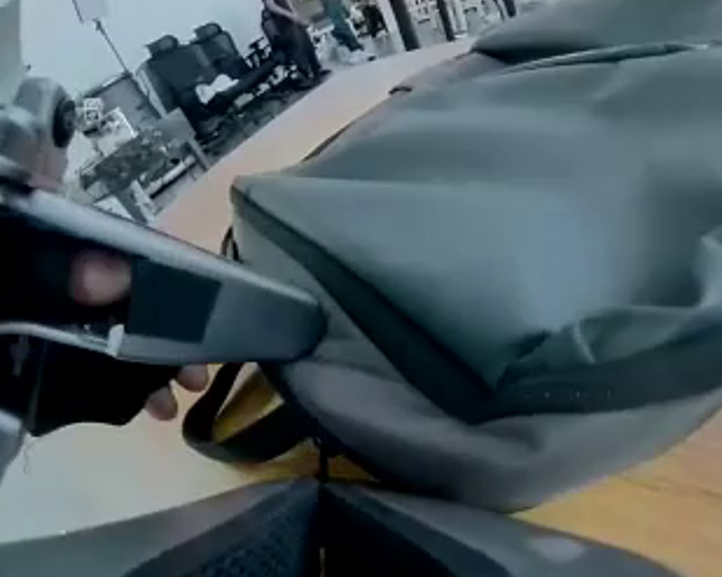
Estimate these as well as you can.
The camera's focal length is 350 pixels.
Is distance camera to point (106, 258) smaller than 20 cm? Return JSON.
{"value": true}
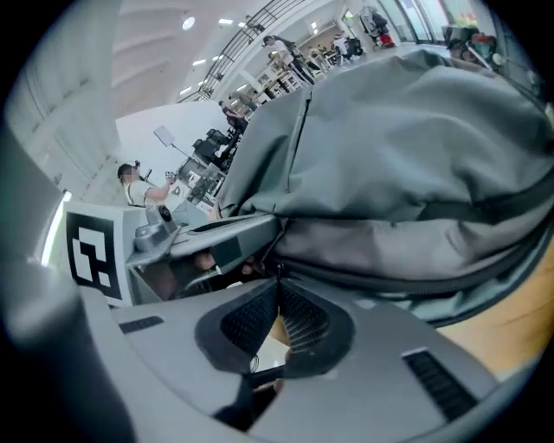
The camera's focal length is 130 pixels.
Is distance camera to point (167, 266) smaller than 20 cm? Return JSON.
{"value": true}
